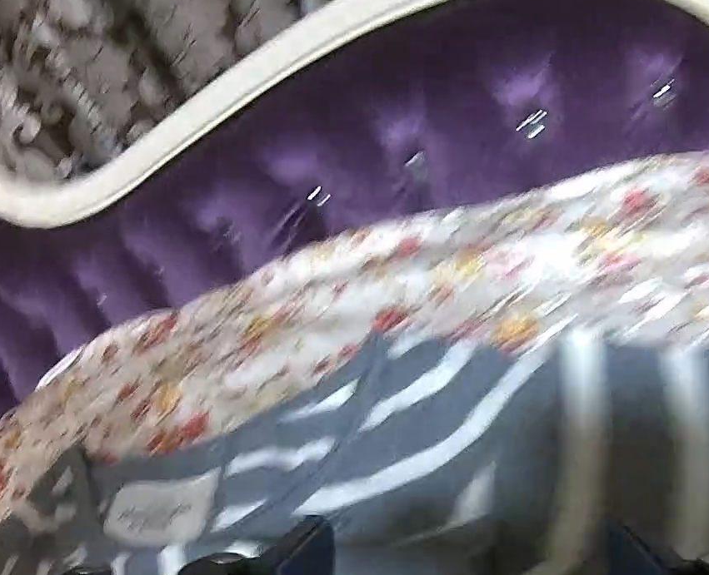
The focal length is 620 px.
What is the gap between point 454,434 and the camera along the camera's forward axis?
25.4 centimetres

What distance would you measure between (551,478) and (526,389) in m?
0.06

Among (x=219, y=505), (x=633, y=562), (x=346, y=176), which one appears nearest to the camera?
(x=633, y=562)

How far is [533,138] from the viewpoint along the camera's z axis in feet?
1.50

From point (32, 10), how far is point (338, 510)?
68.5 centimetres

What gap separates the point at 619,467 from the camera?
0.19m

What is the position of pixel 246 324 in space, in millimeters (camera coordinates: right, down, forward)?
(-87, 28, 495)

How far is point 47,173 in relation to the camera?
0.67 meters

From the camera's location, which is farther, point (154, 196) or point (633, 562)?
point (154, 196)

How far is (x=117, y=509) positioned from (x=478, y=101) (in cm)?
37.6

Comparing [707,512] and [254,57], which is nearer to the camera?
[707,512]

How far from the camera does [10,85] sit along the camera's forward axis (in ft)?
2.01

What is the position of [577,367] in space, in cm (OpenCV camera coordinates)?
(8.4, 2.9, 22.3)

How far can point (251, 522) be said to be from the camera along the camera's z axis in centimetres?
26.3

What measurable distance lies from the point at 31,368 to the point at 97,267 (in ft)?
0.58

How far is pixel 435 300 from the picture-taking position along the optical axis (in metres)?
0.38

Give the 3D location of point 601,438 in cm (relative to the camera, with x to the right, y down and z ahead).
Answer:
(8.6, 5.3, 20.3)

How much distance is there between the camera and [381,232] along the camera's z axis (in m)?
0.50

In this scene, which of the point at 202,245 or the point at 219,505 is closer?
the point at 219,505

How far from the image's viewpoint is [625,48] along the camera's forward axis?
16.34 inches

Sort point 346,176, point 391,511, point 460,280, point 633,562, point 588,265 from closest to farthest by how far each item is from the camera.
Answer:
point 633,562 → point 391,511 → point 588,265 → point 460,280 → point 346,176

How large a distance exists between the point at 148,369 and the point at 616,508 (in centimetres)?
42.7

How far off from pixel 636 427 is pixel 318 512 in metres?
0.13
